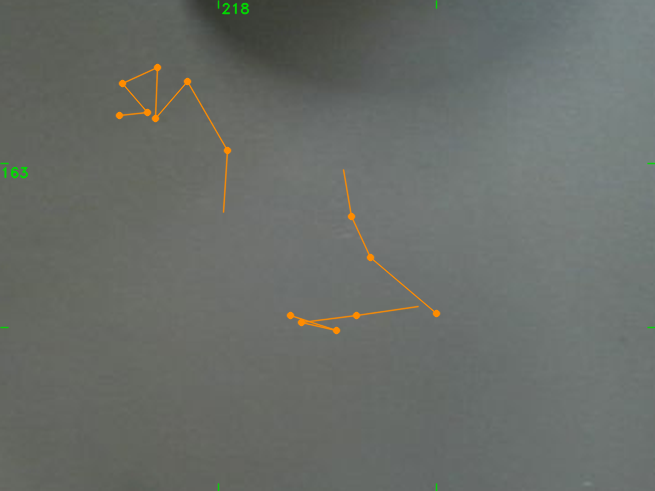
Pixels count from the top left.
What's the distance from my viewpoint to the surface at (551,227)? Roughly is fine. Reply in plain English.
The depth is 26 cm.

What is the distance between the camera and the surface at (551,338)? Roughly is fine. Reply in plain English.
26 cm.

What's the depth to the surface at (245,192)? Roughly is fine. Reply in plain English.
Depth: 26 cm.

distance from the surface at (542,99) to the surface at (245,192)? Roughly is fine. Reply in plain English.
10 cm or so.

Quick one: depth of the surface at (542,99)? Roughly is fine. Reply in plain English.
Estimated at 27 cm.

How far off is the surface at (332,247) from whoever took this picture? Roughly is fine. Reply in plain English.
26 cm or so.

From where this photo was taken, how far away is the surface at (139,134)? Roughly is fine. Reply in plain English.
It's 26 cm away.

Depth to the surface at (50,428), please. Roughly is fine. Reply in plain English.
Roughly 24 cm.

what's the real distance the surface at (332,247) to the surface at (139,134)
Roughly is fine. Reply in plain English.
That's roughly 7 cm.

